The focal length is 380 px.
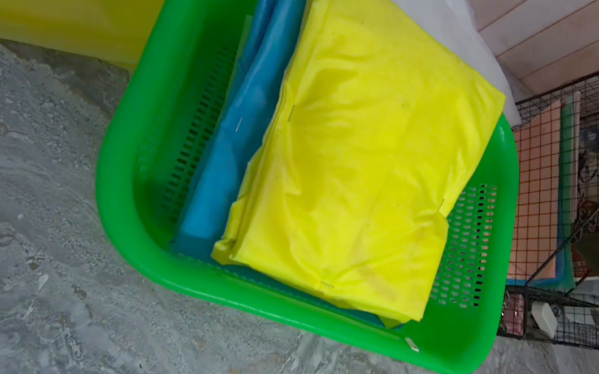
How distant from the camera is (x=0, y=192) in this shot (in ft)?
0.894

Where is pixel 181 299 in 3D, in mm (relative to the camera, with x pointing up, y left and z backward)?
(-87, 95, -313)

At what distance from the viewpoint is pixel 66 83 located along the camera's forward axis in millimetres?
304

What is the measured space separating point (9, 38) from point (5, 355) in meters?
0.199

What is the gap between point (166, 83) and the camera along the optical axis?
235 mm

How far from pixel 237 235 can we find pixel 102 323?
12.8 cm

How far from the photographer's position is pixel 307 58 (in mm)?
256

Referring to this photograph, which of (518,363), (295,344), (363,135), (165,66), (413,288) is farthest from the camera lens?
(518,363)

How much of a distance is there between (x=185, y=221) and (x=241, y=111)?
7.8 centimetres

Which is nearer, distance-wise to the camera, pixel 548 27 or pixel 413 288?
pixel 413 288

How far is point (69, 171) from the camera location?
0.294 meters

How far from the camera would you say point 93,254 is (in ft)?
0.955

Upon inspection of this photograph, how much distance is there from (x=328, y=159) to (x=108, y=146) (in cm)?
13.0

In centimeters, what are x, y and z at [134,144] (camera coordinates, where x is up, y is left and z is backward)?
(2.1, 9.0, -21.8)

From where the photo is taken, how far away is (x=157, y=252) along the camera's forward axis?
221 mm

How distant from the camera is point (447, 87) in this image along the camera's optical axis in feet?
0.974

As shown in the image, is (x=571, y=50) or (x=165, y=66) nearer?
(x=165, y=66)

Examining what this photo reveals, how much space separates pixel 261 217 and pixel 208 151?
0.057m

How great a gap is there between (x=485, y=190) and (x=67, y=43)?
1.258ft

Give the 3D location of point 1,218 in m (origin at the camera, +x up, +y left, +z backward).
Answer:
(-0.021, 0.199, -0.270)

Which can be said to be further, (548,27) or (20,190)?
(548,27)

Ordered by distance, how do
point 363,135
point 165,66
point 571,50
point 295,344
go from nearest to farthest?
point 165,66 < point 363,135 < point 295,344 < point 571,50

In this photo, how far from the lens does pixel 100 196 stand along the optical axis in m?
0.211
